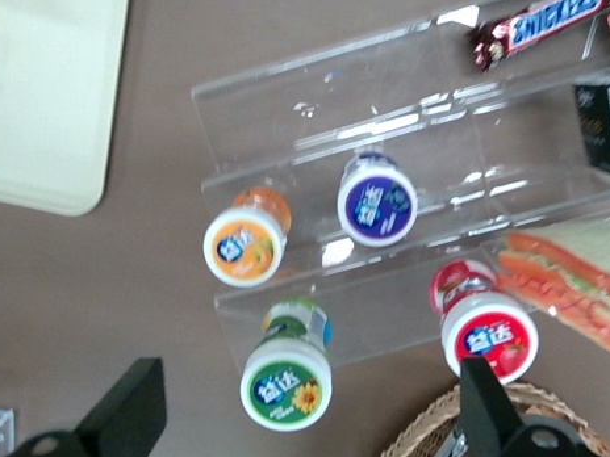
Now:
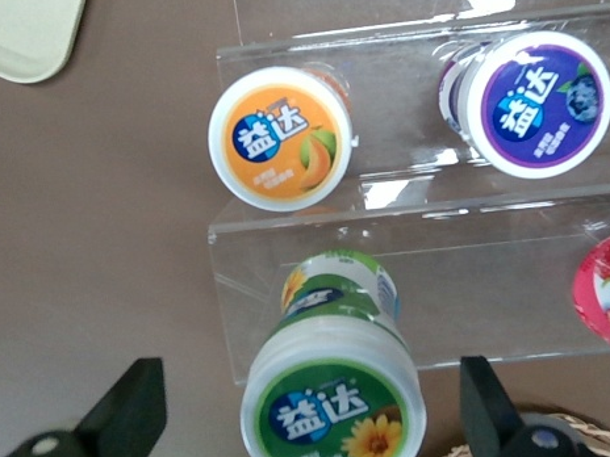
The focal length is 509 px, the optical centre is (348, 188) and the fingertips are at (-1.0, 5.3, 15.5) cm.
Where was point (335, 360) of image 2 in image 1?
[280, 360]
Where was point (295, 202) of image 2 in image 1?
[257, 280]
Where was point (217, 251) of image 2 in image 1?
[221, 311]
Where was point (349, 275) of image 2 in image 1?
[294, 314]
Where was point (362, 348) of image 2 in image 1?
[292, 353]
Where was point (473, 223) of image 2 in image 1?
[362, 272]
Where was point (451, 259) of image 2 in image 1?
[356, 293]
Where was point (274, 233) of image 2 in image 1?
[250, 296]
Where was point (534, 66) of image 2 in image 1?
[368, 187]
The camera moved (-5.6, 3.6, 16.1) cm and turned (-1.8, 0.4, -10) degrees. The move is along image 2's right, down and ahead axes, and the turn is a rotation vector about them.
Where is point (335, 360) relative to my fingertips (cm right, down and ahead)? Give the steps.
Match in image 1: (280, 360)
Lens distortion: small
With the camera's turn undone = (280, 360) rotated by (1.8, -0.4, 10) degrees = (250, 328)
Shift in x = 250 - 335 = -85 px
Pixels from centre = 250 - 348 = -98 px
Depth = (focal length × move right - pixels from centre × move ahead) / shift = (509 × (-5.6) - (-98) × 16.1) / (-85) = (-2850.4 - (-1577.8)) / (-85) = -1272.6 / (-85) = 15.0 cm
Right of the camera = (x - centre x) × depth / focal length = (335 - 348) × 15.0 / 509 = -0.4 cm
Down from the camera = (y - centre y) × depth / focal length = (360 - 188) × 15.0 / 509 = 5.1 cm
Offset = (right, down, depth) - fingertips = (-0.4, 5.1, 15.0) - (-1.0, 5.3, 15.5) = (0.6, -0.2, -0.5) cm
Would closing now pinch that exact spot? yes
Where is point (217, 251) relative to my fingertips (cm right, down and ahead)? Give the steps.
Match in image 1: (221, 311)
Lens distortion: small, but the point shifts too little to triangulate reliably
Estimated depth ≈ 22.1 cm
Right of the camera = (x - centre x) × depth / focal length = (217 - 348) × 22.1 / 509 = -5.7 cm
Down from the camera = (y - centre y) × depth / focal length = (251 - 188) × 22.1 / 509 = 2.7 cm
Offset = (right, down, depth) - fingertips = (-5.7, 2.7, 22.1) - (-1.0, 5.3, 15.5) = (-4.7, -2.6, 6.6) cm
Would closing now pinch that exact spot? no
